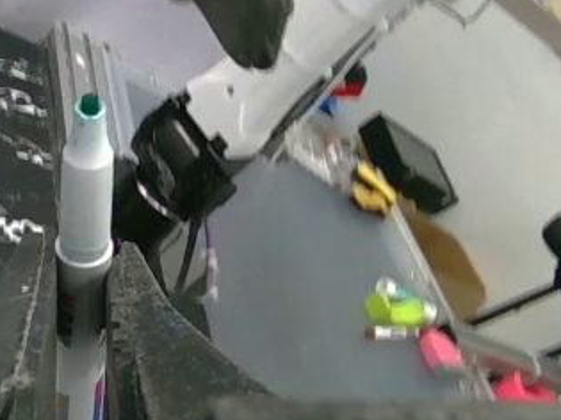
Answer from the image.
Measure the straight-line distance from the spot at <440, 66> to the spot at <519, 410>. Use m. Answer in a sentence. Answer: The spot at <440, 66> and the spot at <519, 410> are 3.24 m apart.
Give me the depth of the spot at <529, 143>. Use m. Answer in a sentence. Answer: From the lens, the spot at <529, 143> is about 2.82 m away.
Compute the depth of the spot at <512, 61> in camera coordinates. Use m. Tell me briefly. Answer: The spot at <512, 61> is at a depth of 2.98 m.
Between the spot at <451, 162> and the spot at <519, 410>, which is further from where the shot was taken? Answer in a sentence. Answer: Between the spot at <451, 162> and the spot at <519, 410>, the one that lies farther from the camera is the spot at <451, 162>.
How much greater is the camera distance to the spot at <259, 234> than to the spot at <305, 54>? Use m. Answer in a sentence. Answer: The additional distance from the camera to the spot at <259, 234>, beyond the spot at <305, 54>, is 0.30 m.
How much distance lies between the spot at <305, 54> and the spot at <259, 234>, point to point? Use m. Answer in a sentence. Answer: A string stretched from the spot at <305, 54> to the spot at <259, 234> would measure 0.33 m.
